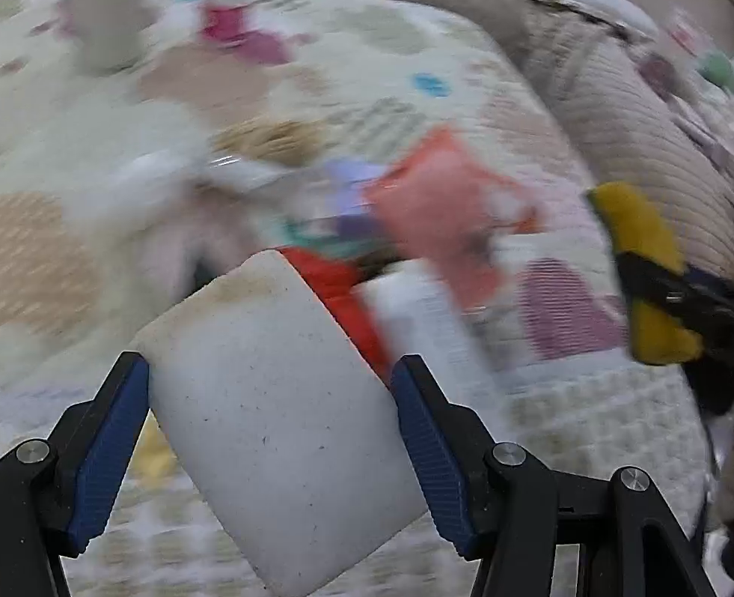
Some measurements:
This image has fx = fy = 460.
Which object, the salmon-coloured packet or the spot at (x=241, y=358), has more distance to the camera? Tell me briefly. Probably the salmon-coloured packet.
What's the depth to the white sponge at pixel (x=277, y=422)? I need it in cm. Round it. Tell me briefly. 12 cm.
